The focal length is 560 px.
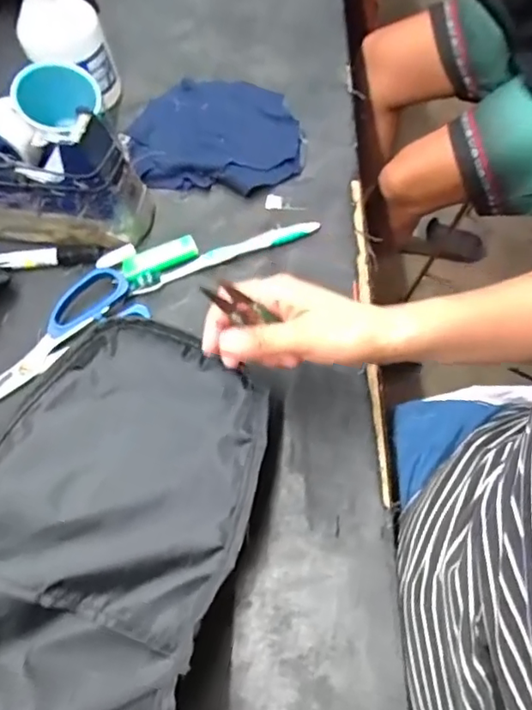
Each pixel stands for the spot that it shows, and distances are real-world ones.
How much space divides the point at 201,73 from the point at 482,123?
1.317 feet

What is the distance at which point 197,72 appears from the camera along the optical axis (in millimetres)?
655

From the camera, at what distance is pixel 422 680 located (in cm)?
36.6

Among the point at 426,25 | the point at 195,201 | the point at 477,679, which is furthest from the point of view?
the point at 426,25

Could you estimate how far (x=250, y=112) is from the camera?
58.0 centimetres

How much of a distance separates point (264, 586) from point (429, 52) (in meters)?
0.900

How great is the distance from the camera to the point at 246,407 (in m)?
0.409

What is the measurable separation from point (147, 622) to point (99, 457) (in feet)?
0.370

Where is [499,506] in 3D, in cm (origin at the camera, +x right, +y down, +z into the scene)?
(13.2, 8.5, 31.5)

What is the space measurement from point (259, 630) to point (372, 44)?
0.938 metres

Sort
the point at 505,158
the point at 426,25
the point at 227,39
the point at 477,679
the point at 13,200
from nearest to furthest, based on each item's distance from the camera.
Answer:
the point at 477,679
the point at 13,200
the point at 227,39
the point at 505,158
the point at 426,25

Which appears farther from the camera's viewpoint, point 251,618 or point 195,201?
point 195,201

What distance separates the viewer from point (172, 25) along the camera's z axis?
68.5 cm

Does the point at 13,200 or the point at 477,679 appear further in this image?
the point at 13,200

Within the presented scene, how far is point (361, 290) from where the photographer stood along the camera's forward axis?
494mm

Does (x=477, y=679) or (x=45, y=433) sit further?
(x=45, y=433)

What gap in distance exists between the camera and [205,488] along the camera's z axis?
0.383 metres

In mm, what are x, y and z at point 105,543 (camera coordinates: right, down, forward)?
(-100, 116, 362)

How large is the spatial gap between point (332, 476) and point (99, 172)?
307mm

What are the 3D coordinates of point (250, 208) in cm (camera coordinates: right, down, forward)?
(-1.5, -14.4, 54.2)

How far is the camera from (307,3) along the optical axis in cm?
67.4

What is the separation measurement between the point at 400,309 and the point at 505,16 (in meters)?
0.592

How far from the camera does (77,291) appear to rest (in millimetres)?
489
